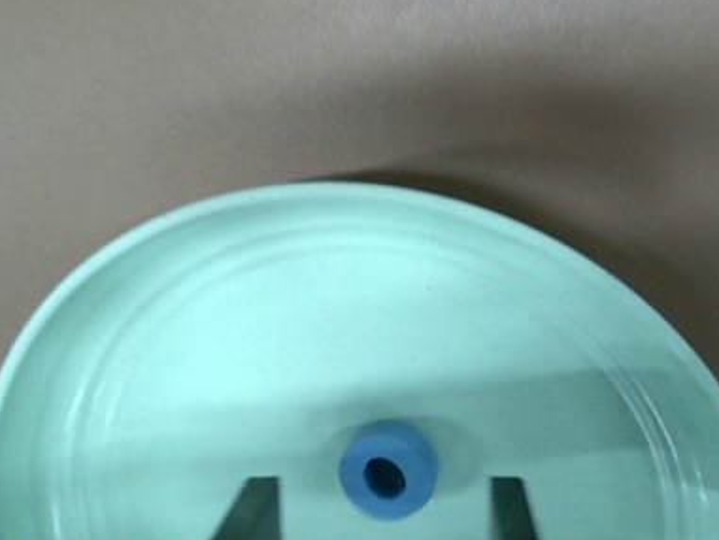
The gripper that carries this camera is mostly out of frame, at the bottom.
remaining stroke from the jaw tips to the green plate located at (159, 306) - 17 mm
L/R of the green plate located at (159, 306) w.r.t. gripper - left
